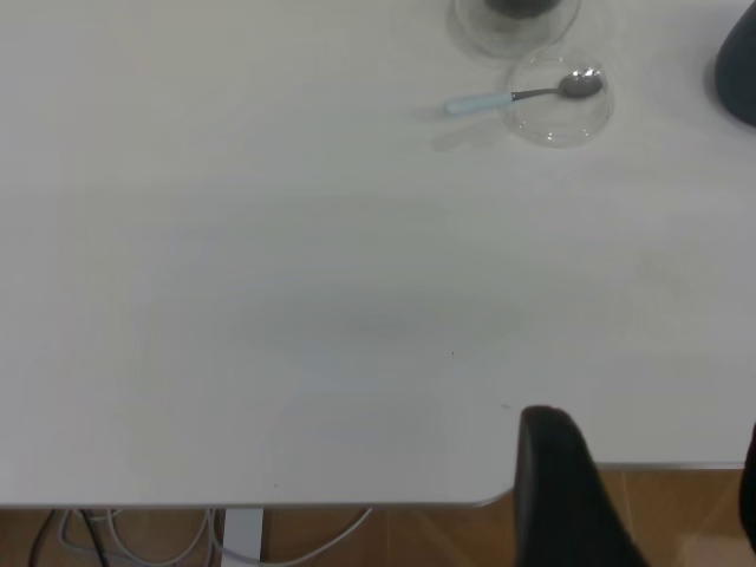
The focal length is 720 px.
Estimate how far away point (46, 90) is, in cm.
58.7
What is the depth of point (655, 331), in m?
0.509
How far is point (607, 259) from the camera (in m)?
0.531
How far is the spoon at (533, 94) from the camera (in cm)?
59.2
